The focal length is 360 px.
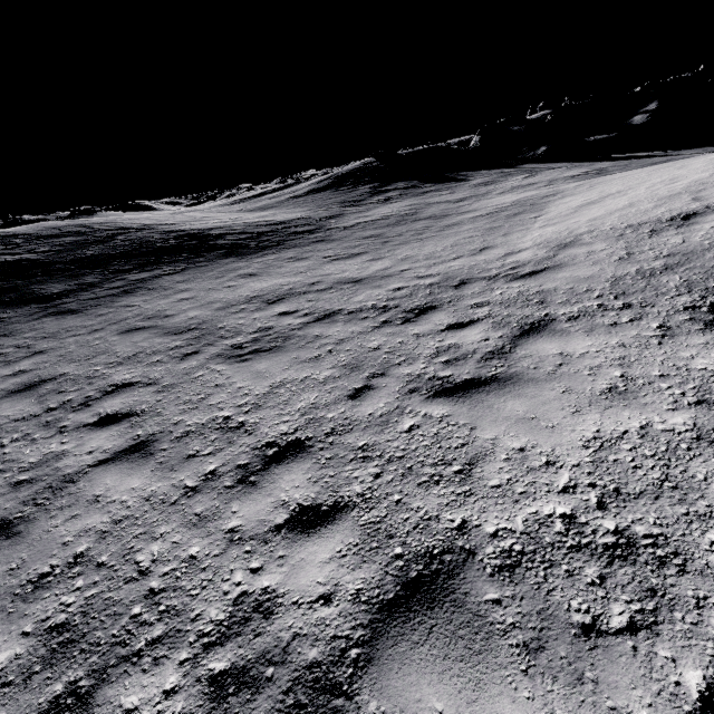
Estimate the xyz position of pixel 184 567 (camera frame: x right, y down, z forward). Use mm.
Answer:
(-1485, 1812, 3076)

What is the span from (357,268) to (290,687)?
31.8 feet

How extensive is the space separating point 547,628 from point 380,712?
1071mm

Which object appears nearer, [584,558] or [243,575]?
[584,558]

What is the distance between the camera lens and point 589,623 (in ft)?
6.89

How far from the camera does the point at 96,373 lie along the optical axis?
7.09 meters

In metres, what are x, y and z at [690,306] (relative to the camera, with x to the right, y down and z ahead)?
(4.51, -0.69, 4.83)

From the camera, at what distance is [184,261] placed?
48.1 ft

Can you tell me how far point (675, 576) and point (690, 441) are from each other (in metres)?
1.31

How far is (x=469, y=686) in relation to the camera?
78.3 inches

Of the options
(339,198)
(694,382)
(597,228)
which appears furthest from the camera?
(339,198)

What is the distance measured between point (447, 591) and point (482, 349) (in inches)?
137

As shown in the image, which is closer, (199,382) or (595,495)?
(595,495)

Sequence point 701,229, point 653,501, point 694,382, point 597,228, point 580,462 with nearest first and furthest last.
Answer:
point 653,501 < point 580,462 < point 694,382 < point 701,229 < point 597,228

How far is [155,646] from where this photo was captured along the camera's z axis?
8.41 feet

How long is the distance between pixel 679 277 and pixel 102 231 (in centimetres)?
2544

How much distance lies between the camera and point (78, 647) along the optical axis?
2.65 metres

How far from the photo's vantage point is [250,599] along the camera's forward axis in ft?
8.94

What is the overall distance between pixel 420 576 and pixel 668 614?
4.71 feet

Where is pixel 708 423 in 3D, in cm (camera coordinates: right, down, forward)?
(305, 58, 309)

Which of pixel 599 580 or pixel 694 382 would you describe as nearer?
pixel 599 580

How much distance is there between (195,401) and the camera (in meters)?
5.56

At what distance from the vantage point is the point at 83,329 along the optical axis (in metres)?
9.56
